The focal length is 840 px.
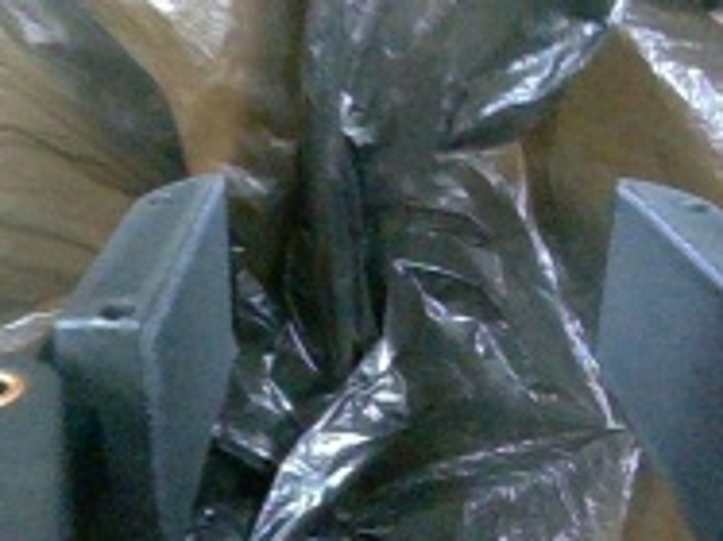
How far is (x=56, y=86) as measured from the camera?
0.094m

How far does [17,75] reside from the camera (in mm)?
91

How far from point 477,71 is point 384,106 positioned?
0.044 feet

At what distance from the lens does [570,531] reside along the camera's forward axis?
13.1 centimetres

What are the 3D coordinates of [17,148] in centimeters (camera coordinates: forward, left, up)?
(9.3, 3.9, 1.4)

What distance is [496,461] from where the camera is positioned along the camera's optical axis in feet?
0.443

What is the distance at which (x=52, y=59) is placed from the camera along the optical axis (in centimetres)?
9.3

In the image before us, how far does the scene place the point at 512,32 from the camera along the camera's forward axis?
4.29 inches

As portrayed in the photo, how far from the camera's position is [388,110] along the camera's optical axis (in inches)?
4.43

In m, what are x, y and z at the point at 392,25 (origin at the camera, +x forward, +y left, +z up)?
(0.108, -0.004, 0.032)

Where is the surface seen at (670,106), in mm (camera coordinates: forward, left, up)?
(119, -44, 23)

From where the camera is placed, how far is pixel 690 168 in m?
0.119

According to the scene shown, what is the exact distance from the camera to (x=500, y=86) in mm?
114
